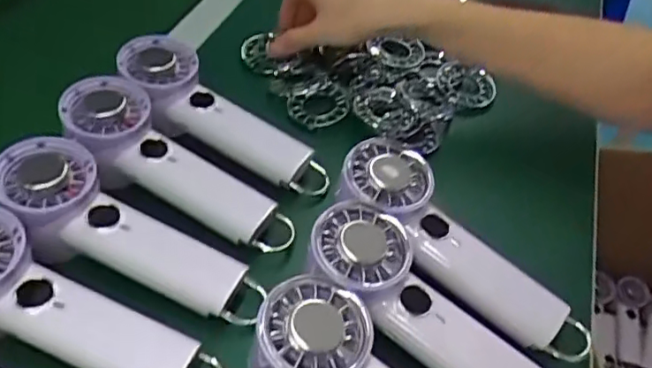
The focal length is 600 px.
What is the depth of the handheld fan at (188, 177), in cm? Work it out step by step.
Opposite edges: (75, 82), (275, 252)
Actual span ≈ 18.8 cm
Span in pixels = √((275 - 75)² + (252 - 82)²) = 262 px
Depth = focal length × actual span / span in pixels = 600 × 18.8 / 262 = 43.1 cm
